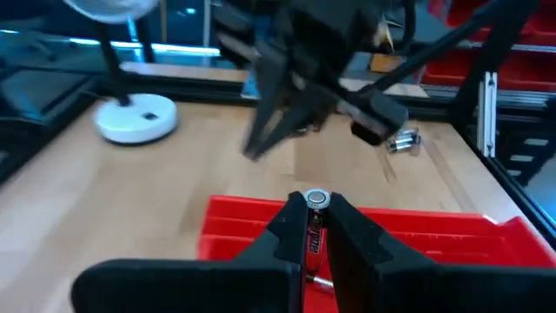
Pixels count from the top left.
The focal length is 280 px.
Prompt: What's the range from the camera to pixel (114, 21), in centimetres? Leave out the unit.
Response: 33.3

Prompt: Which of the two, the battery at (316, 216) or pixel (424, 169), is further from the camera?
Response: pixel (424, 169)

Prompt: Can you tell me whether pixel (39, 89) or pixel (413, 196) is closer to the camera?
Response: pixel (413, 196)

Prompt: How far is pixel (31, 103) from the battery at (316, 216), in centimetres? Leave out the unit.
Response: 278.7

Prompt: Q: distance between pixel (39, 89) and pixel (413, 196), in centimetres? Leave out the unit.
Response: 292.2

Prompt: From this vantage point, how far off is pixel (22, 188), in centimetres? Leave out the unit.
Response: 36.4

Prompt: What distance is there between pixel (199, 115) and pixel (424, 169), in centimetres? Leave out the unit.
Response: 40.7

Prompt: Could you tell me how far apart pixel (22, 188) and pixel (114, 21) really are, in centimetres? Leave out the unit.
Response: 24.8

